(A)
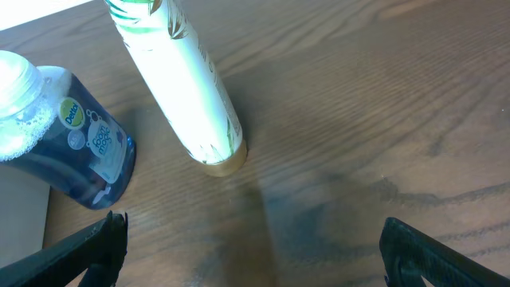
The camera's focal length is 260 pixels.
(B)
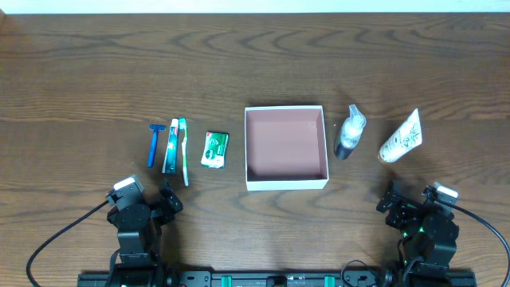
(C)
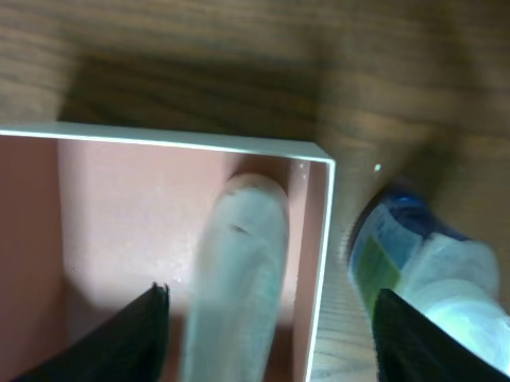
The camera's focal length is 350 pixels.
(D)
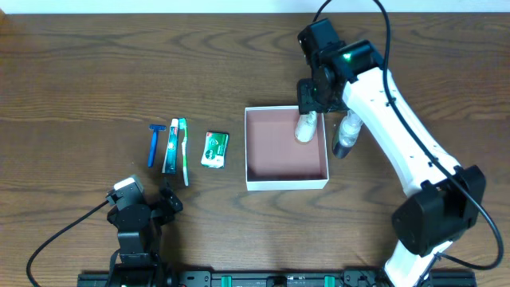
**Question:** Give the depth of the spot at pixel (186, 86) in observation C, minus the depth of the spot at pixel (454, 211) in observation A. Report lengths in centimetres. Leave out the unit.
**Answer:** 6.2

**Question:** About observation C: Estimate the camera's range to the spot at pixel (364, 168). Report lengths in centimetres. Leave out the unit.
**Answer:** 24.9

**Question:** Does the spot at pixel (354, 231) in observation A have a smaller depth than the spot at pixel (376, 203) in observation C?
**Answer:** Yes.

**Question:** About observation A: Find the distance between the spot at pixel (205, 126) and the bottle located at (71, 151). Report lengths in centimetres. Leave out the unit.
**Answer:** 9.8

